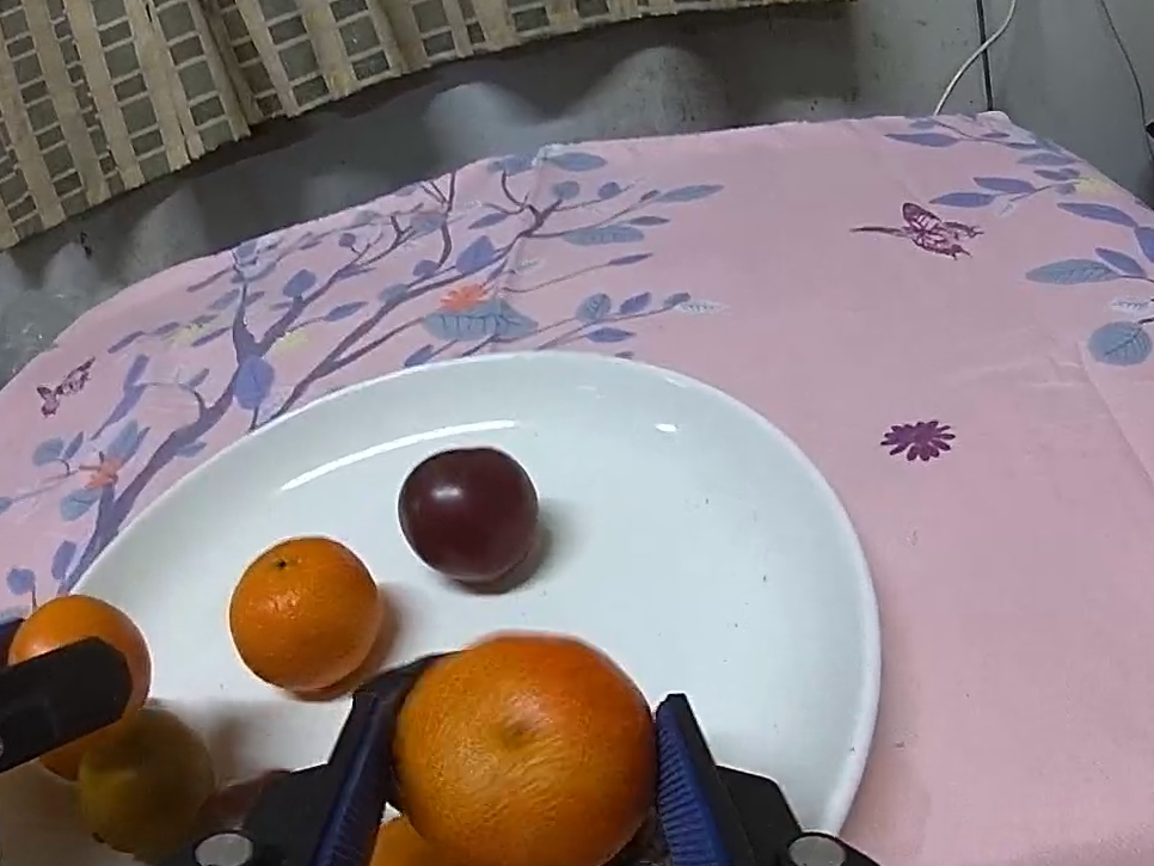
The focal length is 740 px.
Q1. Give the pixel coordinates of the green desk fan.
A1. I don't see the green desk fan anywhere in the frame.

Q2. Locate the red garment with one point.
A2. I don't see any red garment in this image.

